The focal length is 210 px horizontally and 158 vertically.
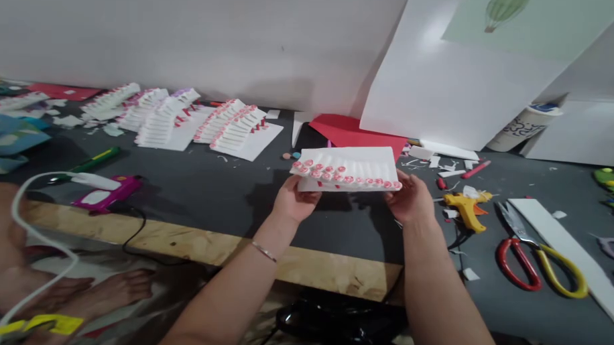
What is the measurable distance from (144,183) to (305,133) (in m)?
0.424

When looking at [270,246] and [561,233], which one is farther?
[561,233]

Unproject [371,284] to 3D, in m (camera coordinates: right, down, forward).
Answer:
(0.107, 0.240, 0.355)

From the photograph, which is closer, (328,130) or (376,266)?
(376,266)

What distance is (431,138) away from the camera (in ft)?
1.876

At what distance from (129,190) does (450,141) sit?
812mm

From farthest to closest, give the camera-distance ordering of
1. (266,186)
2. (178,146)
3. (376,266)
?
1. (178,146)
2. (266,186)
3. (376,266)

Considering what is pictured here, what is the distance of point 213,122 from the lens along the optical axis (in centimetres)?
63.7

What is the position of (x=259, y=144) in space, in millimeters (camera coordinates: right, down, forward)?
(-131, -107, 600)

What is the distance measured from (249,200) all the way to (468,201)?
1.531ft

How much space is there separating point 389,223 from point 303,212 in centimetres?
18.0

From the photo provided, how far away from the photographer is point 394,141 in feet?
1.920

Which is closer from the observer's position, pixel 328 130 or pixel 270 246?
pixel 270 246

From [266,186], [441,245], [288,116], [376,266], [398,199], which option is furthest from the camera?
[288,116]

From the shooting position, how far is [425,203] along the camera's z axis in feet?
1.180

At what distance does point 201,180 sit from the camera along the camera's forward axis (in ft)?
1.720

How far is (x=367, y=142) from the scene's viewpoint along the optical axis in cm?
58.5

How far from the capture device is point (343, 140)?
59.2 centimetres

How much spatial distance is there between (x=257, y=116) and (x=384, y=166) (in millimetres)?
401

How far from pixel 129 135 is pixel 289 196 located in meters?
0.590

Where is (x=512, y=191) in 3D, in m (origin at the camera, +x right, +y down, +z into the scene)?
(0.495, 0.062, 0.472)

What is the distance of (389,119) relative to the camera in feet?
1.829

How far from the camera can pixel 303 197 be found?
0.429 m
